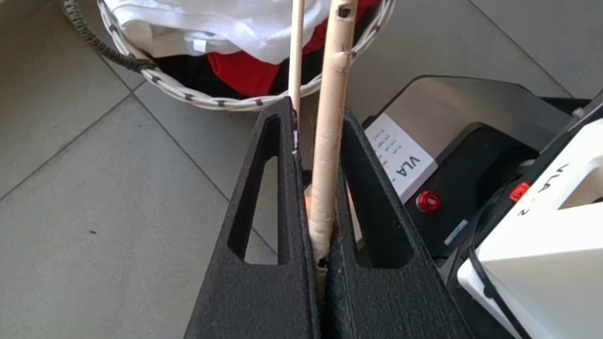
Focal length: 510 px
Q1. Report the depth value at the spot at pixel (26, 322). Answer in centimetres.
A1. 82.7

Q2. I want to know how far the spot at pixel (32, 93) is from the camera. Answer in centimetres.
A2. 88.4

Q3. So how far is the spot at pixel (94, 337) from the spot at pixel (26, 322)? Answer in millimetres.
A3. 116

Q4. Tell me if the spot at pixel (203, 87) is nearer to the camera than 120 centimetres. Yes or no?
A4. Yes.

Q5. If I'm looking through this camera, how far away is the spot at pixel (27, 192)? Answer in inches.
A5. 33.8

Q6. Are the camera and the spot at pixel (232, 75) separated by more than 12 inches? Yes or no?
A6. Yes.

